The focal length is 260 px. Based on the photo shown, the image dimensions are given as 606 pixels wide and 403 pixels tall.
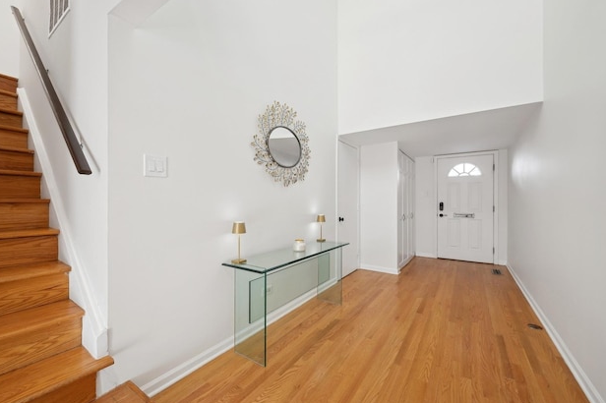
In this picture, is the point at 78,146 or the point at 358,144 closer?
the point at 78,146

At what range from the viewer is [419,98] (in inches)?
127

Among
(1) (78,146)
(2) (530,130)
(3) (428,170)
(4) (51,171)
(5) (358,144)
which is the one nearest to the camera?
(1) (78,146)

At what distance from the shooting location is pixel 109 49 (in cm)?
147

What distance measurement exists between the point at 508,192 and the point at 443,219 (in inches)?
47.1

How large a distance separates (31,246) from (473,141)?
17.6 ft

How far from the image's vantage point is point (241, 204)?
2.28m

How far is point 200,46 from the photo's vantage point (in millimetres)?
1956

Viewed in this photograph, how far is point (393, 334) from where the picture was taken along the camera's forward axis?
2371 mm

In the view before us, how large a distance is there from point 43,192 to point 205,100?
151cm

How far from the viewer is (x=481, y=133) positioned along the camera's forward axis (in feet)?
12.2

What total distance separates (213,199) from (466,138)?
3.90 m

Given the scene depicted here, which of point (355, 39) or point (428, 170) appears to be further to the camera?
point (428, 170)

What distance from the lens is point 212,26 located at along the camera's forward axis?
2.06 m

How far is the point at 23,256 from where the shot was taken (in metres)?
1.72

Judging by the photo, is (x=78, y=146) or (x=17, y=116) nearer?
(x=78, y=146)

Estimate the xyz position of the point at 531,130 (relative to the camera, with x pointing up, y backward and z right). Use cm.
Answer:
(83, -304, 265)

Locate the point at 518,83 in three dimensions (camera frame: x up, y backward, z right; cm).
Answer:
(121, -267, 221)

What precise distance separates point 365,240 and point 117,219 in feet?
12.5

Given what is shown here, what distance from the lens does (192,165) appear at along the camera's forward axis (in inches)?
74.1

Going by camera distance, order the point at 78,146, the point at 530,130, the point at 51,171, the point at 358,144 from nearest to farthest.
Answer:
the point at 78,146
the point at 51,171
the point at 530,130
the point at 358,144

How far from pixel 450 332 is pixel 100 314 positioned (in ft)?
8.92

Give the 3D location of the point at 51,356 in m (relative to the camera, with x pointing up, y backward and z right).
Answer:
(-0.84, -1.41, -1.36)
